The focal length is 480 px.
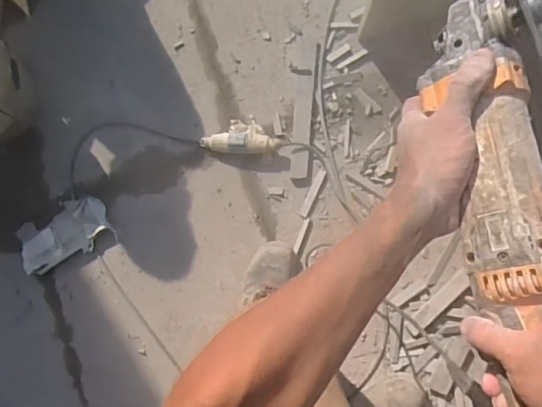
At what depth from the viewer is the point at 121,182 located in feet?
3.719

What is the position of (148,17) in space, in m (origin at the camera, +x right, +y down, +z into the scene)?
(-0.301, -0.451, 1.172)

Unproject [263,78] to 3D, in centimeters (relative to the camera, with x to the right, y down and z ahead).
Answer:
(-2.5, -29.5, 117.9)

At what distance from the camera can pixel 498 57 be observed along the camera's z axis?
0.390 m

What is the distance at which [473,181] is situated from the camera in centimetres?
39.1

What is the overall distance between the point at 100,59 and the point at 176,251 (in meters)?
0.511

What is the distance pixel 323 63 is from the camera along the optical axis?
118.0 centimetres

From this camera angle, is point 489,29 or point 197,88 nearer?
point 489,29

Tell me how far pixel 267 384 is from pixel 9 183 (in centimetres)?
103.9

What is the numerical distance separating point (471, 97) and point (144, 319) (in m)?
0.960

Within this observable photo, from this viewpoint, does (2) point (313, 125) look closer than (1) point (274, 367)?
No

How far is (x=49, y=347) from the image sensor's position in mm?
1335

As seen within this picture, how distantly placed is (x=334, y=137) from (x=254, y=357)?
3.031ft

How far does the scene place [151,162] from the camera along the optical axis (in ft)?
3.785

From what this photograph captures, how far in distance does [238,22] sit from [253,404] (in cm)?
104.2

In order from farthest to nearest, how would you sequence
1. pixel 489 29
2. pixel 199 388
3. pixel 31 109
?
pixel 31 109 → pixel 489 29 → pixel 199 388

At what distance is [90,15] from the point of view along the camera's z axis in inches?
46.07

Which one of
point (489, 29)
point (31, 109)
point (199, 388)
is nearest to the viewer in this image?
point (199, 388)

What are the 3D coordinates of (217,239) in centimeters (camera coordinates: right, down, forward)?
(-13.4, 8.9, 116.8)

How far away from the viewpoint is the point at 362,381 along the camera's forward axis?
45.68 inches

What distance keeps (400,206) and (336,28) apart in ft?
2.976

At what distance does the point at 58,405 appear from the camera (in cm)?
136.7
